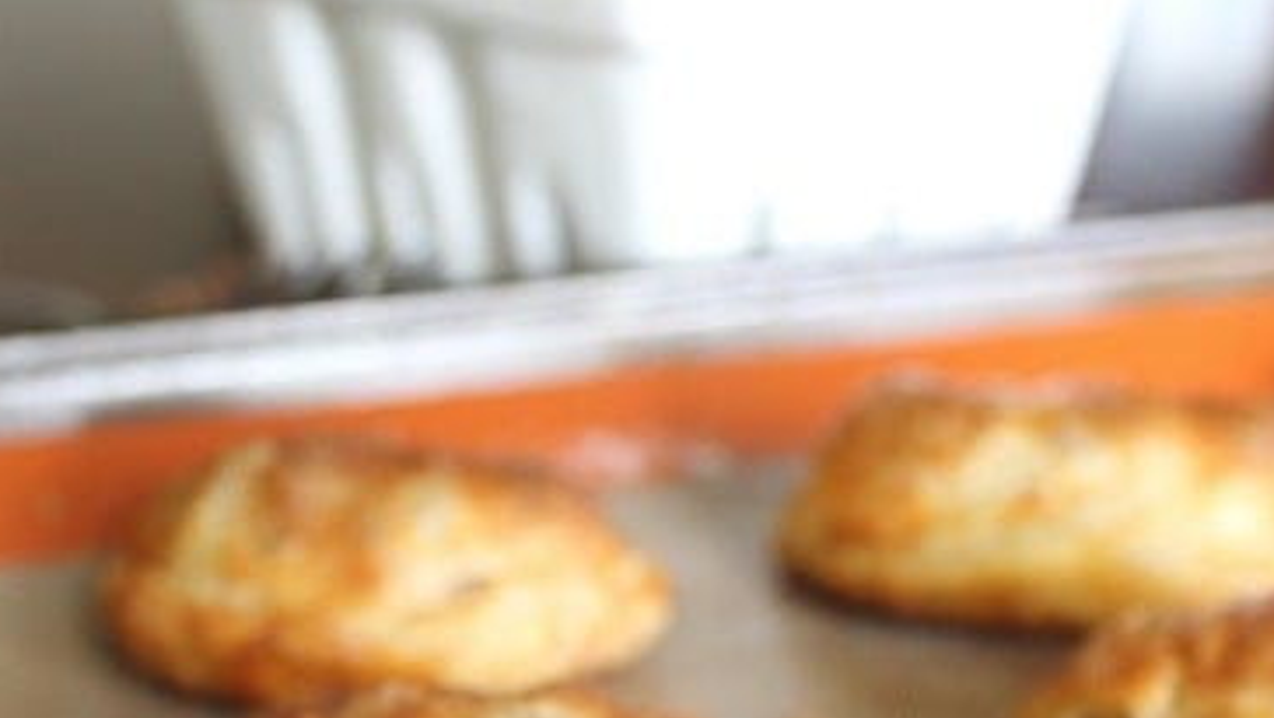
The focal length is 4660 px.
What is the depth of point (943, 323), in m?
0.773
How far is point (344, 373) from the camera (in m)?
0.744
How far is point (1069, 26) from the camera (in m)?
0.772
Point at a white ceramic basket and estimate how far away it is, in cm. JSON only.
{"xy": [652, 71], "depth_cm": 73.0}
